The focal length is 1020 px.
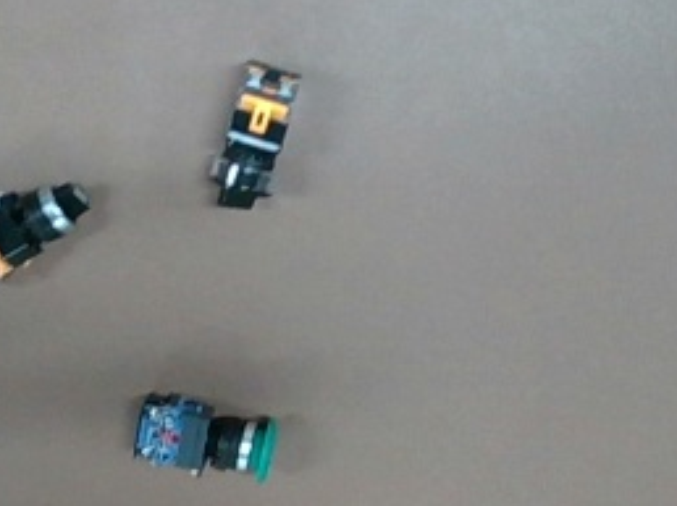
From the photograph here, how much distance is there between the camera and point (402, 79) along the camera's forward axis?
1.842 feet

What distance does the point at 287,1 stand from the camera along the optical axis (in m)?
0.553

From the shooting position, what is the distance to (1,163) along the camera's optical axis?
563 millimetres

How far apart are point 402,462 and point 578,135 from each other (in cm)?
21.3

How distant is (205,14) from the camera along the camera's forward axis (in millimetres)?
553

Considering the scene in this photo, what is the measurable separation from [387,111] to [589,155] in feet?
0.374

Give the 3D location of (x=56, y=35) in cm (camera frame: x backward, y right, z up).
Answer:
(-55.3, -15.1, 11.5)

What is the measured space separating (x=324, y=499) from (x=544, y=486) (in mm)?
133

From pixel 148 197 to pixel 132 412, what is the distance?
12.7 centimetres

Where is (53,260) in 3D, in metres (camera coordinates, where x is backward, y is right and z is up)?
(-0.573, -0.161, -0.005)

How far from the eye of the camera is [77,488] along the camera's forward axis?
598mm

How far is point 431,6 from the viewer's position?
0.555m

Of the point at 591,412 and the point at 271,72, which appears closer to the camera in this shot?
the point at 271,72

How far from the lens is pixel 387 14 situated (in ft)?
1.822

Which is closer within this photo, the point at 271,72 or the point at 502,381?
the point at 271,72

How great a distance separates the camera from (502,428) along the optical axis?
59.8 cm

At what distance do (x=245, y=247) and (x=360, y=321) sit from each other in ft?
0.256

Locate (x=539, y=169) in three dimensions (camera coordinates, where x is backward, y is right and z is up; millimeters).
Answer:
(-571, 110, 45)

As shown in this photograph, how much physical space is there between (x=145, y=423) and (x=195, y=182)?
0.138m

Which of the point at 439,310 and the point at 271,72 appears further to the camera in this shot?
the point at 439,310

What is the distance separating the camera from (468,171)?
571mm
